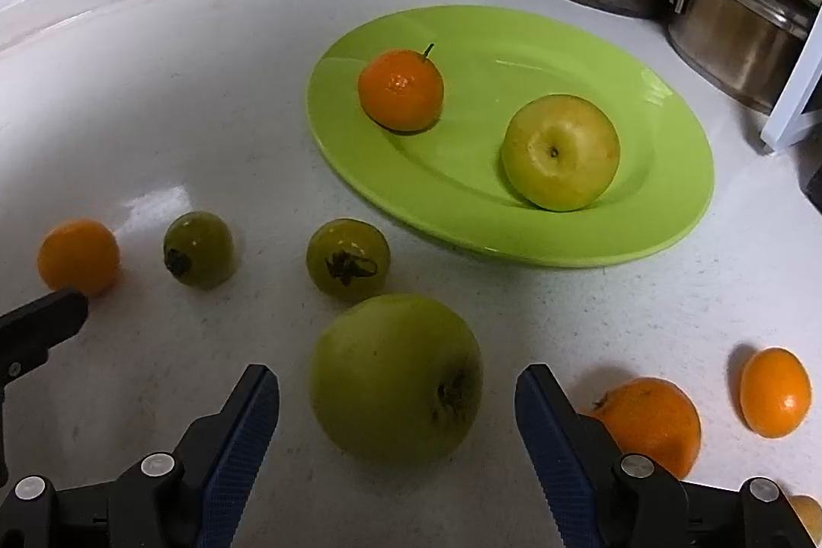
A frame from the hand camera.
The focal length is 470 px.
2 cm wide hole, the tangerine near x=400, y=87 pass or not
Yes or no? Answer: no
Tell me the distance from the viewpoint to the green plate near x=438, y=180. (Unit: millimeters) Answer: 198 mm
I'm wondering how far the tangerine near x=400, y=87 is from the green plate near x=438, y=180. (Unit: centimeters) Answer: 4.7 cm
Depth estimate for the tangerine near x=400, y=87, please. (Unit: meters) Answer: 0.204 m
